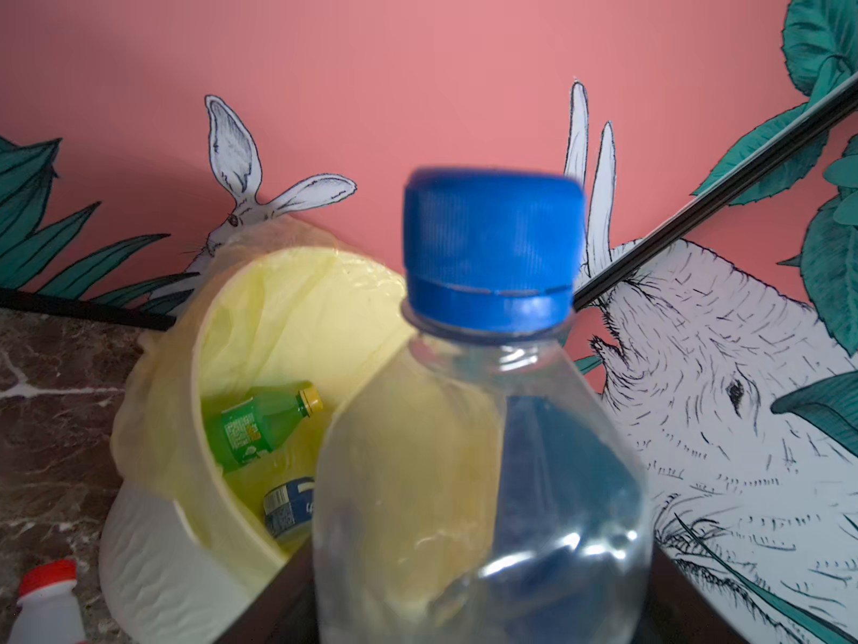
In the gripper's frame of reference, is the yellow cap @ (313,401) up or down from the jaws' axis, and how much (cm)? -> 19.4 down
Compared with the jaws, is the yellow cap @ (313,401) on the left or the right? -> left
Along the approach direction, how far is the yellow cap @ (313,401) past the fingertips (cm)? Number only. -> 27.7
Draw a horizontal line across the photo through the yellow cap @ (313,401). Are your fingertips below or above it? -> below
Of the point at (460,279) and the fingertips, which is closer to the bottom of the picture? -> the fingertips
